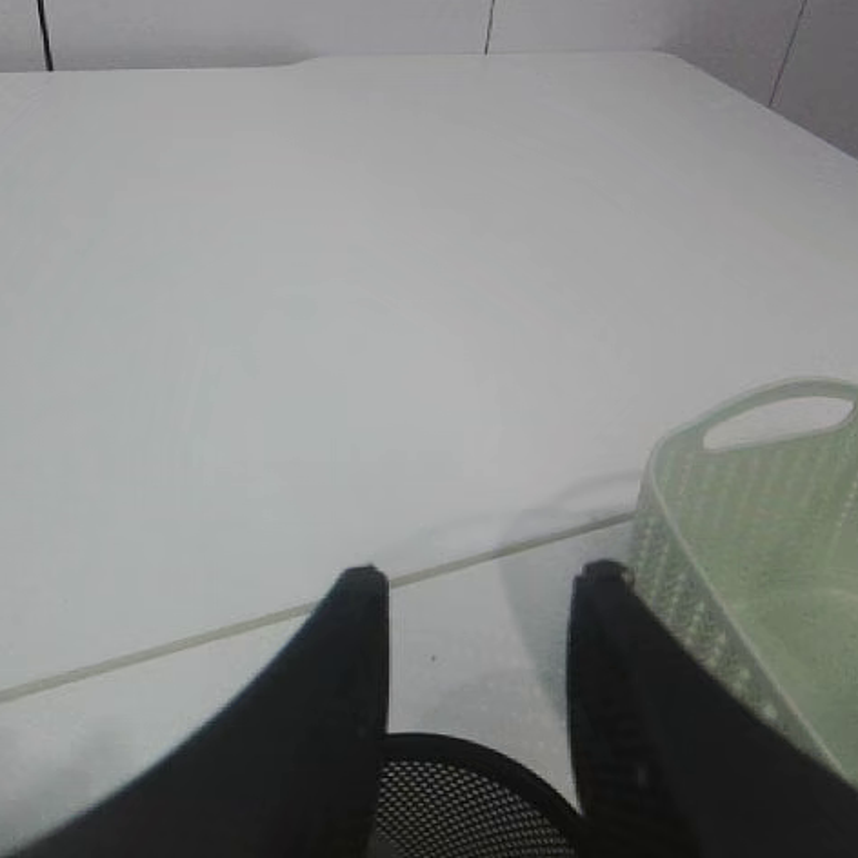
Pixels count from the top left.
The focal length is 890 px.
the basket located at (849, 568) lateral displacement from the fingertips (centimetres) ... 15.5 to the right
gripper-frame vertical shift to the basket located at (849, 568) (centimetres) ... 12.8 down
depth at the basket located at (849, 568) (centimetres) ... 37.1
